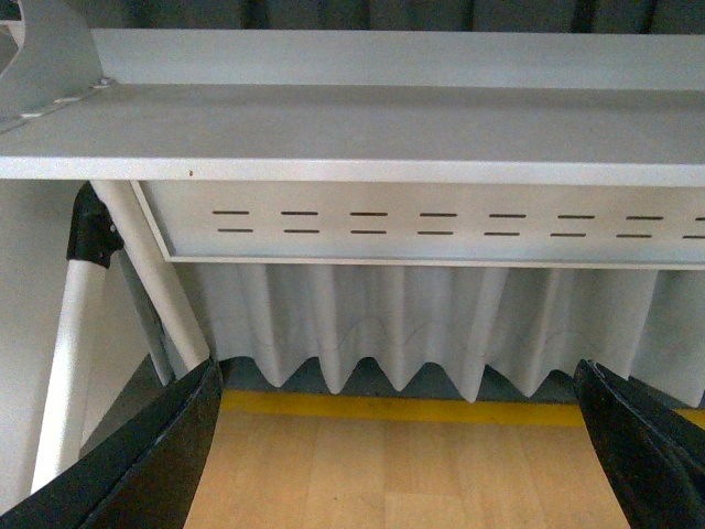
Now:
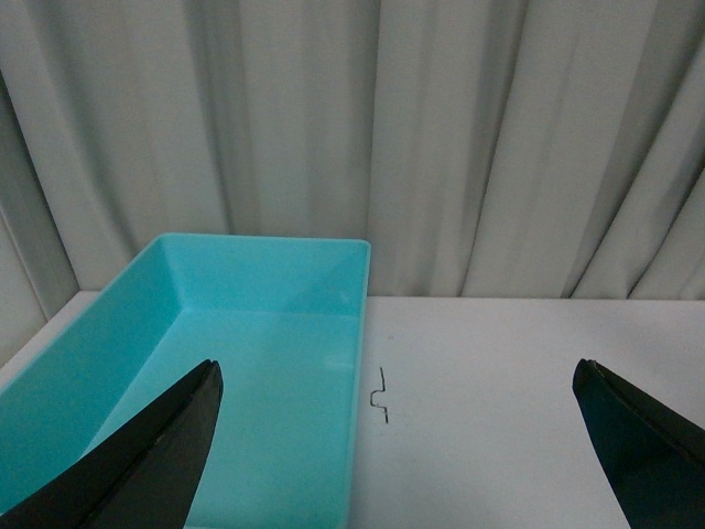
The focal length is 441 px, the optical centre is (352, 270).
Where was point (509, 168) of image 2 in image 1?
hidden
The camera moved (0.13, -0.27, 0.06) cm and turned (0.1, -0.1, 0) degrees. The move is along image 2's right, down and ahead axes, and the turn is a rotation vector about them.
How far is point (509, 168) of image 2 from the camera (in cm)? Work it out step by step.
Match in image 1: hidden, so can't triangulate
Depth ≈ 46.3 cm
